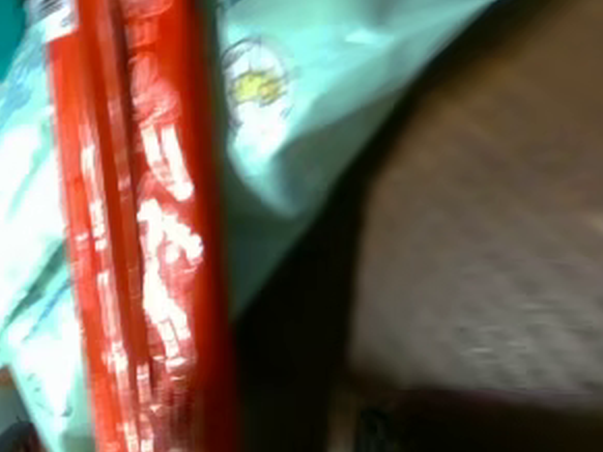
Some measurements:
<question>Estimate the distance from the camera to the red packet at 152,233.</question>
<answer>9.7 cm.</answer>
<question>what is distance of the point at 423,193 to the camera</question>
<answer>9.7 cm.</answer>
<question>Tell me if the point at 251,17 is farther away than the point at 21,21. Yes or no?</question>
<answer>No.</answer>
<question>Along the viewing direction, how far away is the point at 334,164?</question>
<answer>9.7 cm.</answer>
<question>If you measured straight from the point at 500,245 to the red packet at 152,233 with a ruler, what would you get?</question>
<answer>4.7 cm.</answer>
